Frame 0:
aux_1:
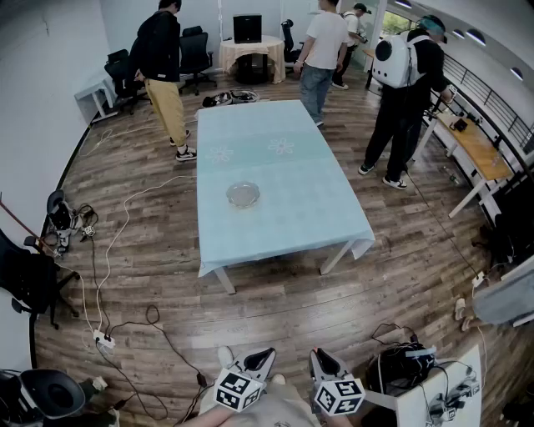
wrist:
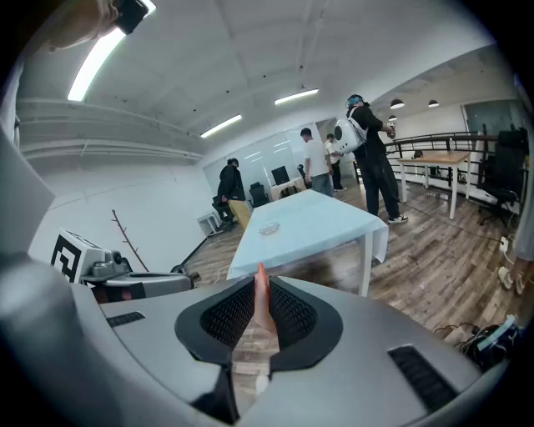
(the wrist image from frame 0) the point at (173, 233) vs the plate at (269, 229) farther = The point at (173, 233).
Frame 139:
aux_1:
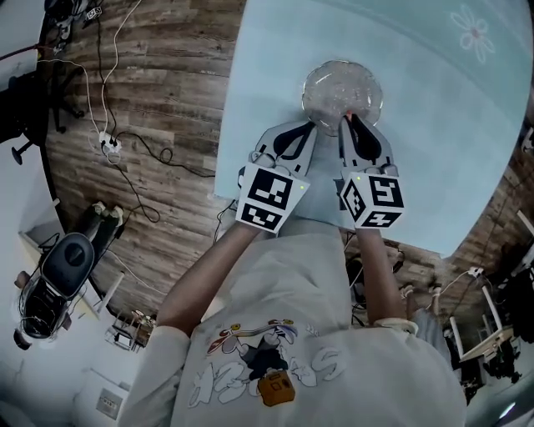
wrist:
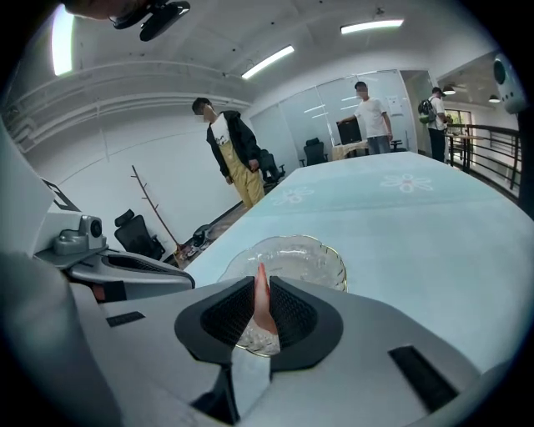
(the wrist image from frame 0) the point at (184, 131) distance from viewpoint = 2.4 metres.
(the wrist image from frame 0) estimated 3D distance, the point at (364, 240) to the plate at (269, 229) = 0.6 metres.
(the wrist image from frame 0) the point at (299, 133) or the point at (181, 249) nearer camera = The point at (181, 249).
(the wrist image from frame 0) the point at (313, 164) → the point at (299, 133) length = 2.4 metres.
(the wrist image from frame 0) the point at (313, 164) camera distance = 2.1 metres.
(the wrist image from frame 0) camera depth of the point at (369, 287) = 0.7 metres.
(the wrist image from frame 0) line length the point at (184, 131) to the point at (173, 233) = 2.4 metres.
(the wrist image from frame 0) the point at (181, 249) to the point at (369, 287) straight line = 3.4 metres.
